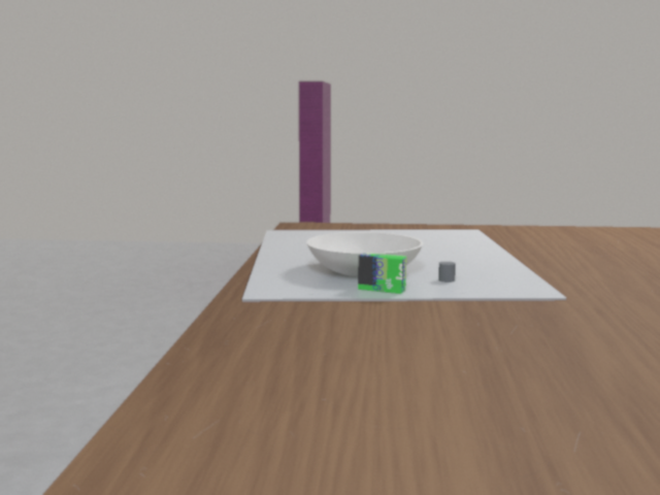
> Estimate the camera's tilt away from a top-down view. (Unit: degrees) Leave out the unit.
79
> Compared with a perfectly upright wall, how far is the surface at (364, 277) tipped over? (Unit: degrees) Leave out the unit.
0
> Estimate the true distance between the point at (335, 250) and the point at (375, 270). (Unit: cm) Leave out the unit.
15.0
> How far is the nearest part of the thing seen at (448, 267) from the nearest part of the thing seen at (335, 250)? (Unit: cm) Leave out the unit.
2.8
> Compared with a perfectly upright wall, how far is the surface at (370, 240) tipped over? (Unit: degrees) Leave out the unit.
30
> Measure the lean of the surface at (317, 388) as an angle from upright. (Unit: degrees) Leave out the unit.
90
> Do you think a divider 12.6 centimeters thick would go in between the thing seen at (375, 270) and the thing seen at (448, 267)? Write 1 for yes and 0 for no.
0
